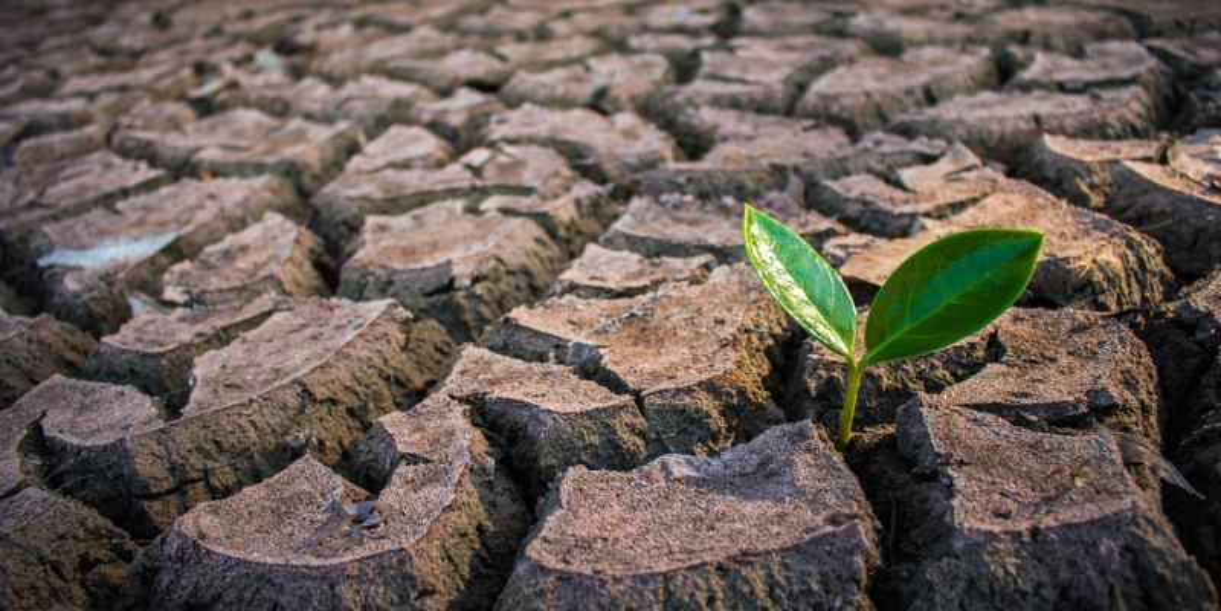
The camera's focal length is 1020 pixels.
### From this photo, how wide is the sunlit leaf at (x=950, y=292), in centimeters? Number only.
2.5

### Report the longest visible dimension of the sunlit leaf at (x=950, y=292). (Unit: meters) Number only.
0.054

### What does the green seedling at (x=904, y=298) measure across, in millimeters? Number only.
66

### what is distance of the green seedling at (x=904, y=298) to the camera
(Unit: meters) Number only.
0.272

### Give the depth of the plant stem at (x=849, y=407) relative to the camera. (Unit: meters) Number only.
0.288

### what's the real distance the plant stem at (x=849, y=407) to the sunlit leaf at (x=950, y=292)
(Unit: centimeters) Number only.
4.4

